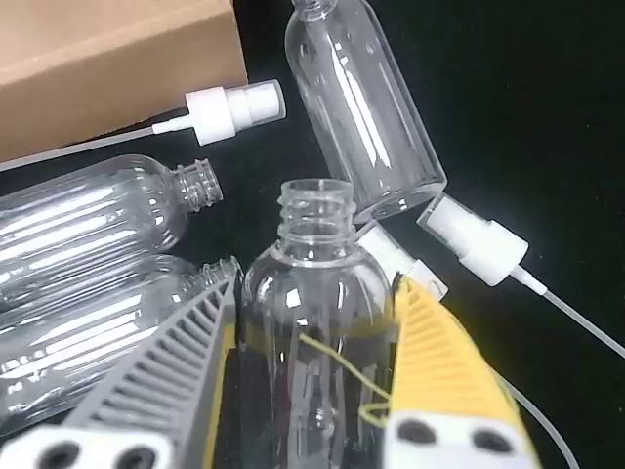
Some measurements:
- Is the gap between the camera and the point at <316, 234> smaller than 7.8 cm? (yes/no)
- no
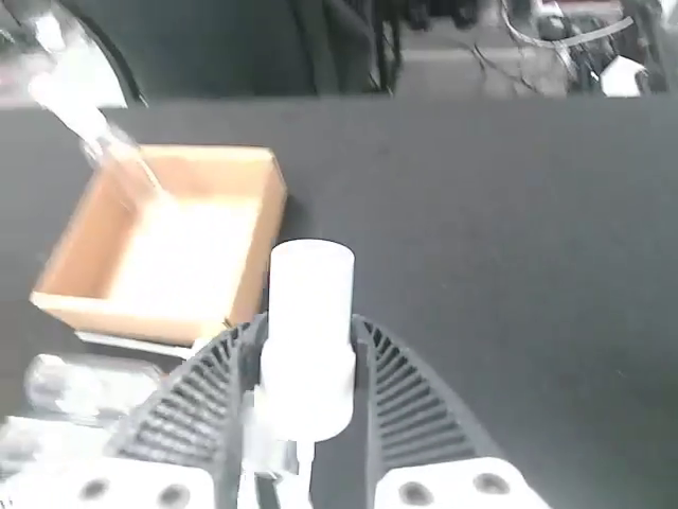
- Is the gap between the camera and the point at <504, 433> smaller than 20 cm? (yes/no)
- no
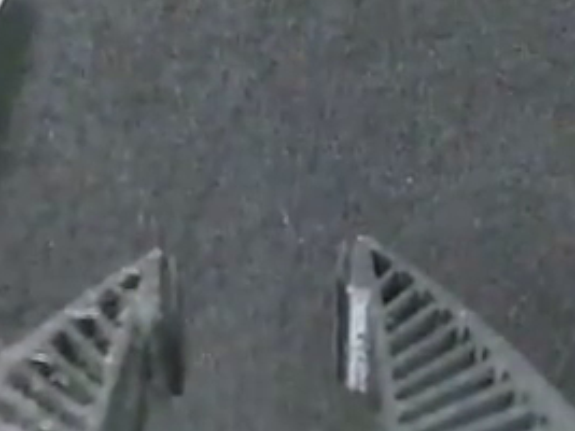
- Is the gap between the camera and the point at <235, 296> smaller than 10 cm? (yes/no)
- no
